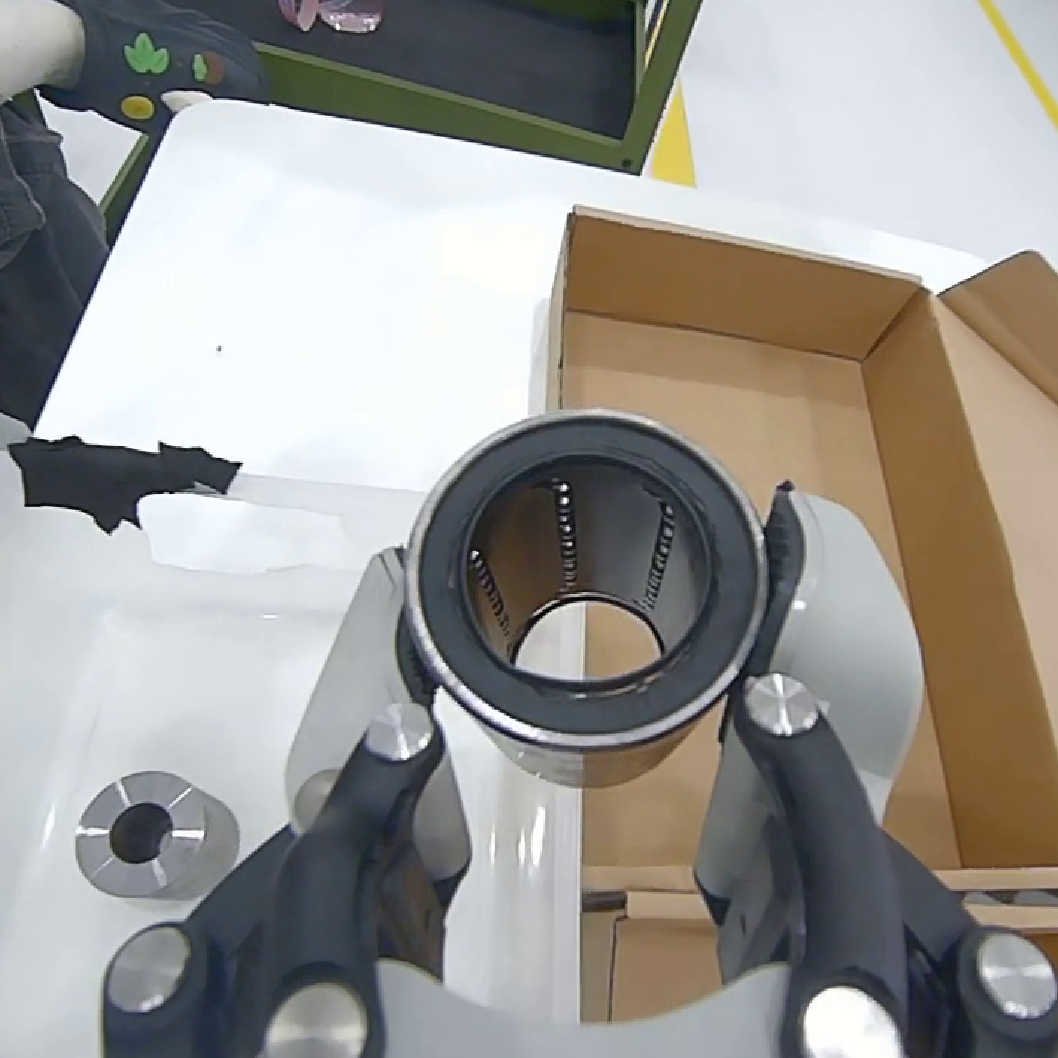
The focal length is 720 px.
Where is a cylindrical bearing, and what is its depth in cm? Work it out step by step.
Position in the image: (152, 833)
Edge pixels: (157, 772), (157, 899)
Size in the image = 899 - 772 = 127 px
Physical size ≈ 3.9 cm
Depth = focal length × physical size / size in the image = 720 × 3.9 / 127 = 22.1 cm
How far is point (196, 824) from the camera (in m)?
0.225
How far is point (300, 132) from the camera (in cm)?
44.3
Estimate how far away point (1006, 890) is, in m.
0.259
